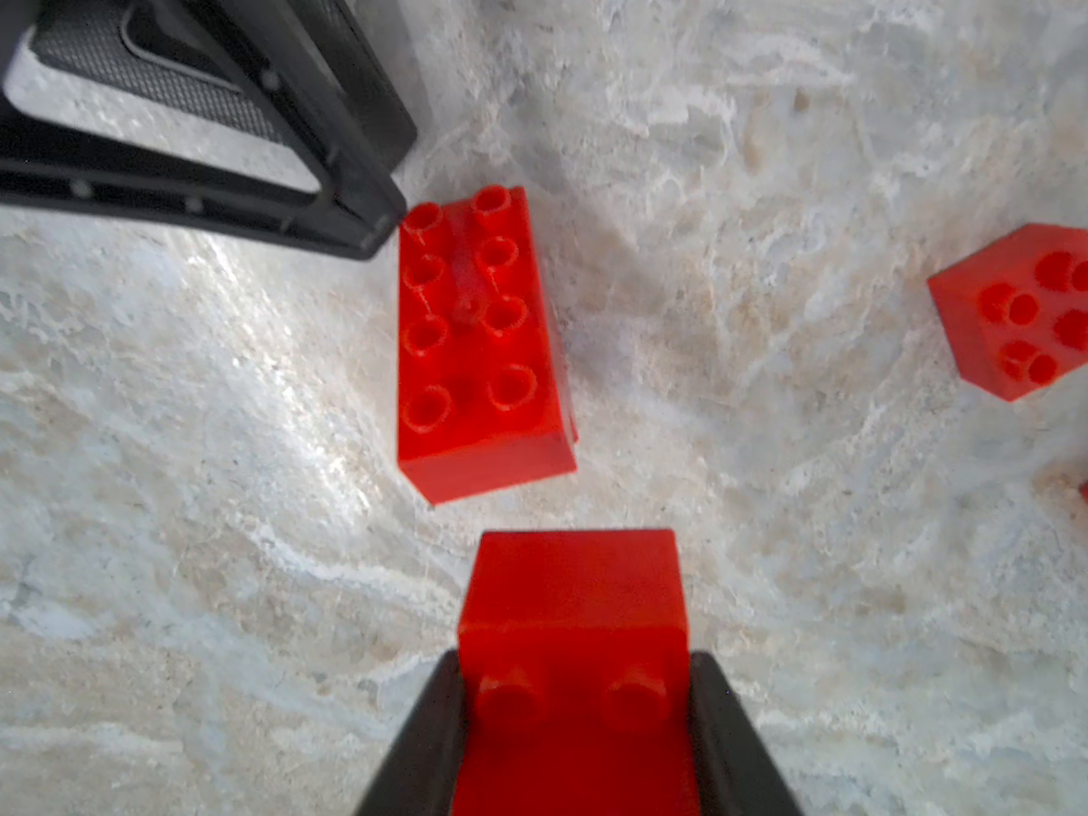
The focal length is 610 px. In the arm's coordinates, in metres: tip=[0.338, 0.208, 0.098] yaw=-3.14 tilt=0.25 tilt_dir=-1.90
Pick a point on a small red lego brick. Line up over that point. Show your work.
Small red lego brick: at (1024, 304)
Going straight down, the gripper lands at: (597, 685)
Error right in the image ~ 0.111 m
Error up in the image ~ 0.045 m
Image right, in the arm's axes = (cos(yaw), sin(yaw)) = (cos(-3.14), sin(-3.14)) = (-1.000, -0.002)
Image up, in the arm's axes = (-sin(yaw), cos(yaw)) = (0.002, -1.000)
Move = error right * image right + error up * image up = 0.111 * (-1.000, -0.002) + 0.045 * (0.002, -1.000) = (-0.111, -0.045) m
New position = tip + move = (0.338, 0.208) + (-0.111, -0.045) = (0.227, 0.163) m
Length of the move = sqrt((-0.111)**2 + (-0.045)**2) = 0.120 m
Lined up already (within 0.02 m)? 0.120 >= 0.02, so no
